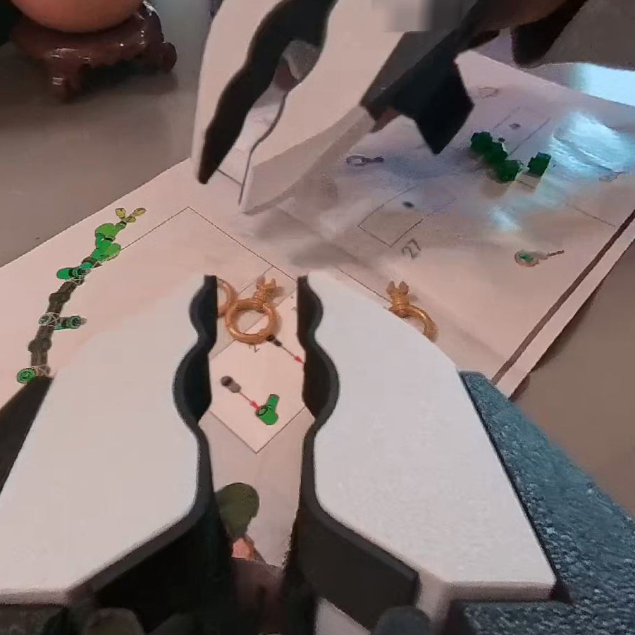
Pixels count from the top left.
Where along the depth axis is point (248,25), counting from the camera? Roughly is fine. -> 194mm
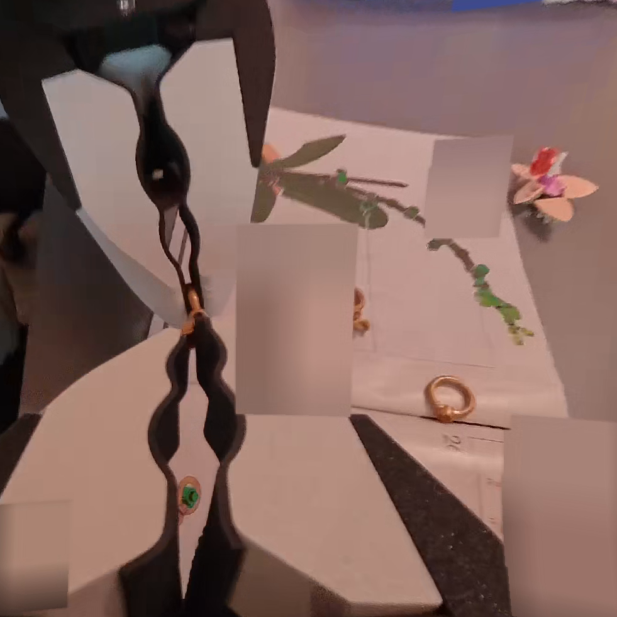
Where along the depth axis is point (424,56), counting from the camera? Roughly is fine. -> 414mm
